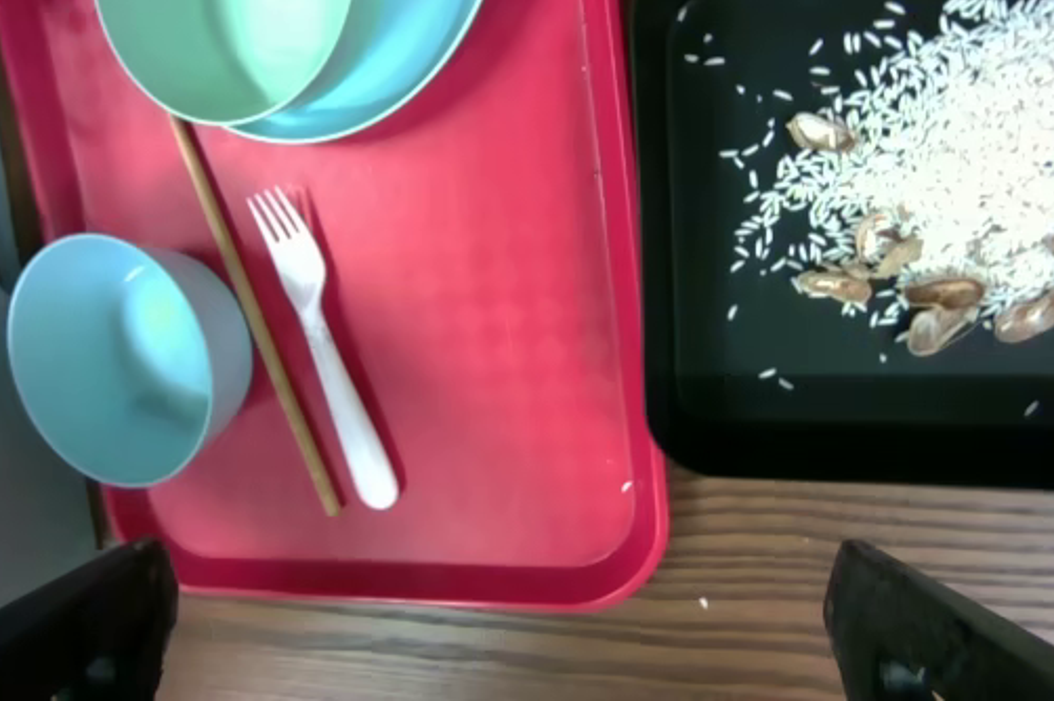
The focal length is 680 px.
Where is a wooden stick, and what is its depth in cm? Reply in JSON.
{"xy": [204, 187], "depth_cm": 32.8}
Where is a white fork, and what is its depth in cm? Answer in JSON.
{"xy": [299, 259], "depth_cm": 32.0}
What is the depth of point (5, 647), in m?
0.064
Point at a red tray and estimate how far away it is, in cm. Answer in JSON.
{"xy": [475, 198], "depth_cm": 29.6}
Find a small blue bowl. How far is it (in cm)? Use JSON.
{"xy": [131, 353], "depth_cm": 36.1}
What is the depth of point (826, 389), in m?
0.268
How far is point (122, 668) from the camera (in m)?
0.083
